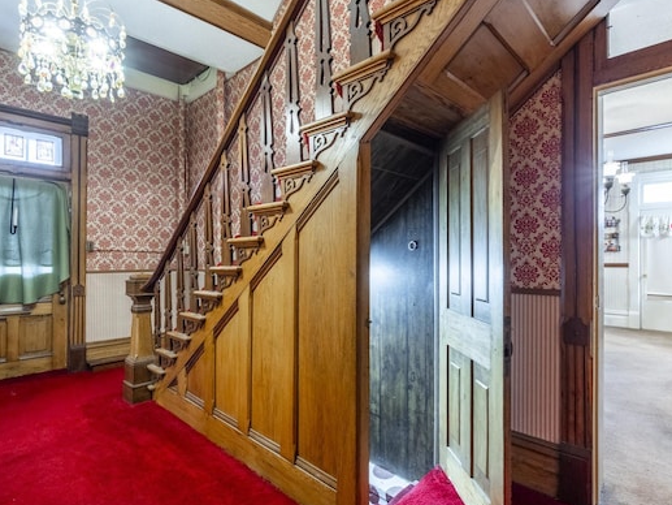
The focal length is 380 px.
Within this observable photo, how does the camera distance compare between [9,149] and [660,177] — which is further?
[660,177]

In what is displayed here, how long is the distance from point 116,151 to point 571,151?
4.55 m

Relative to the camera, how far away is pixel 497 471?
158 cm

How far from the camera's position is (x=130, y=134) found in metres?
4.56

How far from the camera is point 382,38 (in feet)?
5.02

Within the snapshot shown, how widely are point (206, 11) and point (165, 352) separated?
9.40ft

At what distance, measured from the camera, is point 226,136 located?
7.51ft

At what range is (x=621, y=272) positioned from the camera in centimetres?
709

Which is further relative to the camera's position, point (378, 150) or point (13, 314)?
point (13, 314)

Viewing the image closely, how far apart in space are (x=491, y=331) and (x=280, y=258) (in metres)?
1.02

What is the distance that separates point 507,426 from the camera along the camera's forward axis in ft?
5.09

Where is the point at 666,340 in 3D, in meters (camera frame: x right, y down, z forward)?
(5.23, 1.39, 5.96)

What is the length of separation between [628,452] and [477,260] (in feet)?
6.38

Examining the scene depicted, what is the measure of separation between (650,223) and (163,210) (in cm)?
808

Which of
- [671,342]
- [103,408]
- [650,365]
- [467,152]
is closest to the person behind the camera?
[467,152]

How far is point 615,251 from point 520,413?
6.67m

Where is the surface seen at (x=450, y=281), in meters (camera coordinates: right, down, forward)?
(0.65, 0.17, 2.17)

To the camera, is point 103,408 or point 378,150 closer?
point 378,150

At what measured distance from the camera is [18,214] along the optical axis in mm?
3804

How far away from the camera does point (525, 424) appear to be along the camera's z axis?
2119 millimetres

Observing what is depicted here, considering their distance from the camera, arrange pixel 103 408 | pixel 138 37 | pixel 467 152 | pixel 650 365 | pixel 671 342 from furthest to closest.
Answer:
pixel 671 342 > pixel 650 365 > pixel 138 37 > pixel 103 408 > pixel 467 152

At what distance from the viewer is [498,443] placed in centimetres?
158

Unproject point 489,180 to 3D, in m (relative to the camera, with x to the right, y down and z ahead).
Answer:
(0.66, -0.31, 1.64)
